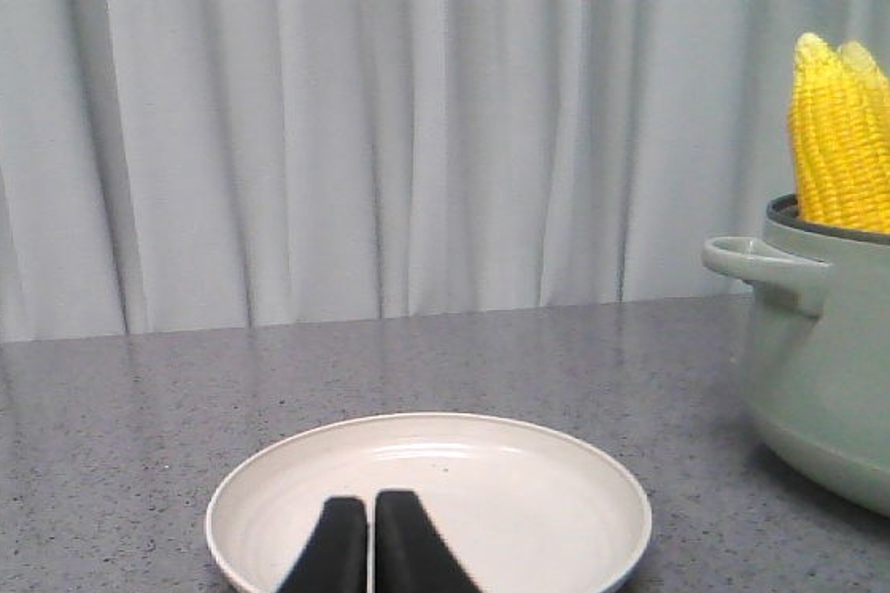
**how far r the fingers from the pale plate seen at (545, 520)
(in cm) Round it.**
27

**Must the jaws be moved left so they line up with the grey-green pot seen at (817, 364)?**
Nope.

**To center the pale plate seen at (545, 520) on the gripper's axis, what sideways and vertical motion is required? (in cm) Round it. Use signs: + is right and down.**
(9, 14)

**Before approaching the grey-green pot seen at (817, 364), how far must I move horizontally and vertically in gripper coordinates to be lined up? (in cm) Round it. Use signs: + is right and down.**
(21, 7)

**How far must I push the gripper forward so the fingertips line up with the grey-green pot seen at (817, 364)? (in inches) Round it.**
9

